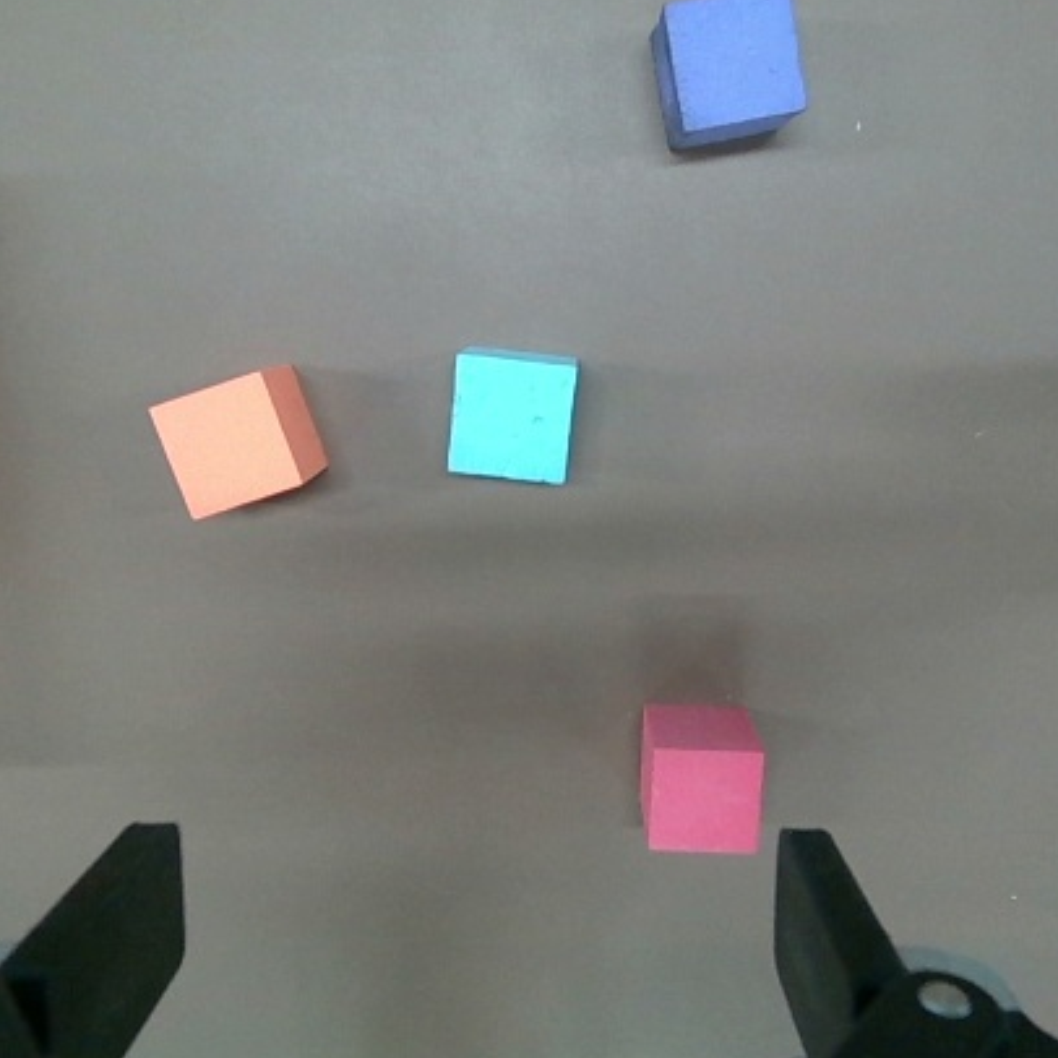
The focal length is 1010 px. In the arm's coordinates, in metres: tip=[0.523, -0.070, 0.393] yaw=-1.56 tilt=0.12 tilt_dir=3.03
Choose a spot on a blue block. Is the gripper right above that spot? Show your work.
Blue block: pixel (514, 400)
Where the gripper would land: (535, 455)
Error right in the picture ≈ -0.009 m
Error up in the picture ≈ 0.027 m
Picture right, in the arm's axes = (cos(yaw), sin(yaw)) = (cos(-1.56), sin(-1.56)) = (0.011, -1.000)
Picture up, in the arm's axes = (-sin(yaw), cos(yaw)) = (1.000, 0.011)
Move = error right × picture right + error up × picture up = -0.009 × (0.011, -1.000) + 0.027 × (1.000, 0.011) = (0.027, 0.009) m
New position = tip + move = (0.523, -0.070) + (0.027, 0.009) = (0.550, -0.061) m
Distance to move = √(0.027² + 0.009²) = 0.028 m
Lined up (within 0.02 m)? 0.028 ≥ 0.02, so no
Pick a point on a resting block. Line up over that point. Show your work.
Resting block: pixel (241, 439)
Where the gripper would land: (535, 455)
Error right in the picture ≈ -0.144 m
Error up in the picture ≈ 0.012 m
Picture right, in the arm's axes = (cos(yaw), sin(yaw)) = (cos(-1.56), sin(-1.56)) = (0.011, -1.000)
Picture up, in the arm's axes = (-sin(yaw), cos(yaw)) = (1.000, 0.011)
Move = error right × picture right + error up × picture up = -0.144 × (0.011, -1.000) + 0.012 × (1.000, 0.011) = (0.010, 0.144) m
New position = tip + move = (0.523, -0.070) + (0.010, 0.144) = (0.533, 0.074) m
Distance to move = √(0.010² + 0.144²) = 0.144 m
Lined up before moving (within 0.02 m)? 0.144 ≥ 0.02, so no
